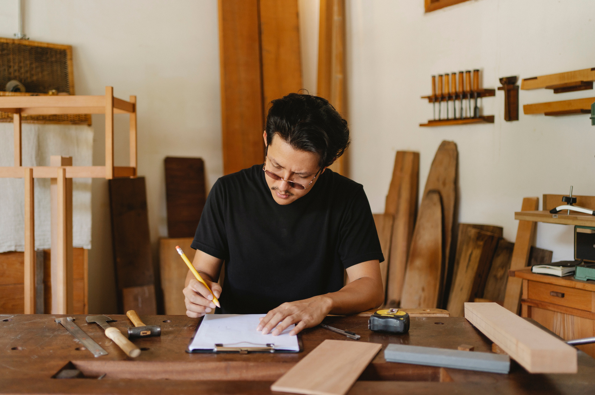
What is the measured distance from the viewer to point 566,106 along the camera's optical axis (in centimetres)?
251

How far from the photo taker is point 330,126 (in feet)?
4.95

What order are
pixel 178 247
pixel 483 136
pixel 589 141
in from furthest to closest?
1. pixel 483 136
2. pixel 589 141
3. pixel 178 247

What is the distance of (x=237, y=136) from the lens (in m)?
3.56

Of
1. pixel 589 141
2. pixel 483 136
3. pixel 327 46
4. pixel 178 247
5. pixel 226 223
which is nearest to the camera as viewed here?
pixel 178 247

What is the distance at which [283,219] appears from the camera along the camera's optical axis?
69.6 inches

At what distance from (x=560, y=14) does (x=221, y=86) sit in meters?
2.43

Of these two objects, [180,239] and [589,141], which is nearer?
[589,141]

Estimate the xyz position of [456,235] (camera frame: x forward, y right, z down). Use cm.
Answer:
(324, 119, 28)

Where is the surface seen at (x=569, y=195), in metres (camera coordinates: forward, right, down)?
(2.62, 1.65, -0.01)

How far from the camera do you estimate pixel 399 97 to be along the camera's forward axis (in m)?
3.59

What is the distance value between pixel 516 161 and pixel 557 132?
306 millimetres

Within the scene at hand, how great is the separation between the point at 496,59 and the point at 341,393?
280 centimetres

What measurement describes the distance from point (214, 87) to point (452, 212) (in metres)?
2.16

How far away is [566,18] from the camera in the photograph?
263 centimetres

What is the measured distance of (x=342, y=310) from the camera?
1453mm

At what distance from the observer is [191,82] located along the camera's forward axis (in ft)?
11.7

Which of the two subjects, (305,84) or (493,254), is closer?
(493,254)

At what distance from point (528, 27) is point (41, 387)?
3.15 metres

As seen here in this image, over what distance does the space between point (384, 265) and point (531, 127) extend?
1436 mm

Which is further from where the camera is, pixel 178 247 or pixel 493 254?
pixel 493 254

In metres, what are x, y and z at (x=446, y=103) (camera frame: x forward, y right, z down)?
(3.24, 1.11, -0.70)

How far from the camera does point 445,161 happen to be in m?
3.24
